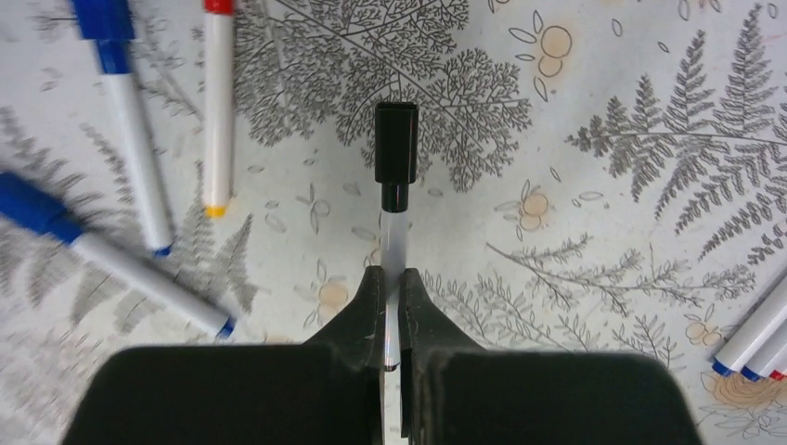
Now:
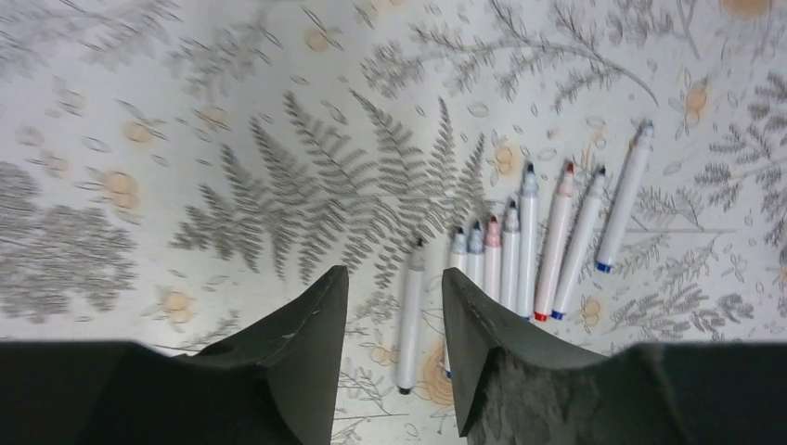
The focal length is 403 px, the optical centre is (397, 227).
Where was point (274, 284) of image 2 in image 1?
[645, 220]
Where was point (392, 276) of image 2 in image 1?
[770, 254]
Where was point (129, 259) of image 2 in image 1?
[513, 138]
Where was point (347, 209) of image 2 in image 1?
[780, 160]
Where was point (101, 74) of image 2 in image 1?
out of view
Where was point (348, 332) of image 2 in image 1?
[683, 297]
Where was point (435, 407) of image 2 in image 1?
[713, 400]
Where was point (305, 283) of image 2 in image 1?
[677, 231]
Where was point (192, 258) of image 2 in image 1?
[580, 161]
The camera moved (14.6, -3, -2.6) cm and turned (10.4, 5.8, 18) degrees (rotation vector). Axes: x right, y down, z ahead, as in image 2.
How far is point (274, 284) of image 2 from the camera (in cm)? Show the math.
Same point in image 1: (645, 220)
Lens distortion: small
Corrected for the turn = (645, 220) rotated by (-10.4, -5.8, -18) degrees = (589, 225)
Disparity in x = 589 - 274 = 315 px
Pixels from centre = 589 - 397 = 192 px
Depth = (focal length * move right - pixels from centre * move ahead) / disparity = (403 * 14.6 - 192 * (-2.6)) / 315 = (5883.8 - (-499.2)) / 315 = 6383 / 315 = 20.3 cm
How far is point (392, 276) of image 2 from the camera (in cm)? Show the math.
Same point in image 1: (770, 254)
Lens distortion: small
Corrected for the turn = (770, 254) rotated by (-10.4, -5.8, -18) degrees = (704, 220)
Disparity in x = 704 - 392 = 312 px
Pixels from centre = 704 - 397 = 307 px
Depth = (focal length * move right - pixels from centre * move ahead) / disparity = (403 * 14.6 - 307 * (-2.6)) / 312 = (5883.8 - (-798.2)) / 312 = 6682 / 312 = 21.4 cm
